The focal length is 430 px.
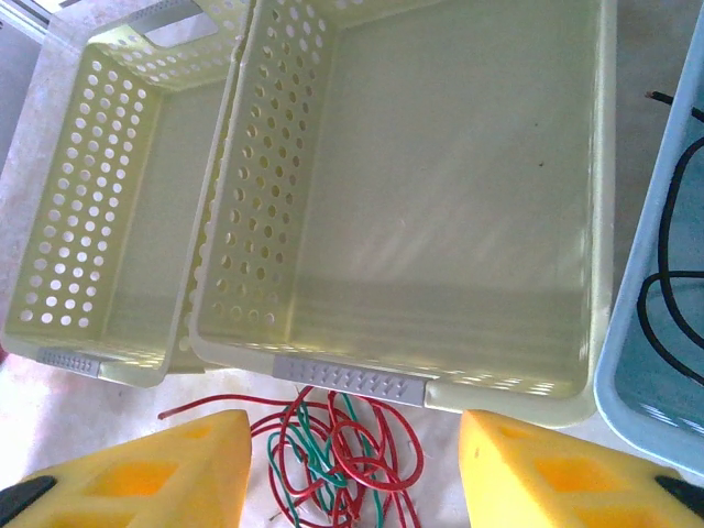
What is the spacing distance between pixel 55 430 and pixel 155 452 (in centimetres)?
45.2

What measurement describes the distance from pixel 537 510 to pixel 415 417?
0.691 feet

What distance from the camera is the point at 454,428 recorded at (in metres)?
0.25

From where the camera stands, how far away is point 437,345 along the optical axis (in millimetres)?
261

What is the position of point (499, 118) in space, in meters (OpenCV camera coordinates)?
(0.094, -0.096, 0.275)

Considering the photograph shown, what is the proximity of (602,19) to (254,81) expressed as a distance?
7.82 inches

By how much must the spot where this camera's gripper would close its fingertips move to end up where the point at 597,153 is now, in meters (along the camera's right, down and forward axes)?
(0.096, -0.081, 0.075)

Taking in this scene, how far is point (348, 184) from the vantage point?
31.9 centimetres

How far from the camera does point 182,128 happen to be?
0.43m

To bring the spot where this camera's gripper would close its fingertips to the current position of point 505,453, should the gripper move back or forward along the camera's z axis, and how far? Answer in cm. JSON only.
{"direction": "back", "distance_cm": 2.3}

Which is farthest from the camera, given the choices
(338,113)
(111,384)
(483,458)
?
(111,384)

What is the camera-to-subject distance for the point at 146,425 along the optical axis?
36.3 centimetres

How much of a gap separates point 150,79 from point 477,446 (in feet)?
1.57

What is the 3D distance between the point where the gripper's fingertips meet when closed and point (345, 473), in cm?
19.5

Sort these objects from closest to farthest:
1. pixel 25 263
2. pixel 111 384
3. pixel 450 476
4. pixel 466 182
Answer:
1. pixel 450 476
2. pixel 466 182
3. pixel 25 263
4. pixel 111 384

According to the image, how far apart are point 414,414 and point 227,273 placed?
0.14m

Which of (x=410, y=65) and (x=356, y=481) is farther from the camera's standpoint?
(x=410, y=65)

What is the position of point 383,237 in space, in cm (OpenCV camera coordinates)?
(2.1, -2.2, 29.5)

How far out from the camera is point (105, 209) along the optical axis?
413mm

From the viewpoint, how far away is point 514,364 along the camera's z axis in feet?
0.78

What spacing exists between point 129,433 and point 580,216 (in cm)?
38.6

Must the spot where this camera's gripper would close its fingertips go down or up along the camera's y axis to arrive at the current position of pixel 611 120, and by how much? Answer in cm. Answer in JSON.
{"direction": "up", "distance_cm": 9.4}

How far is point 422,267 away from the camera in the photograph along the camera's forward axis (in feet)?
0.91

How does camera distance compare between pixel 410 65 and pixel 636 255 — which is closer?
pixel 636 255

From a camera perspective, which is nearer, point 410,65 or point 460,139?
point 460,139

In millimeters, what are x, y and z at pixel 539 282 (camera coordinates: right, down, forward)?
(105, 8, 242)

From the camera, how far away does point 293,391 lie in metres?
0.30
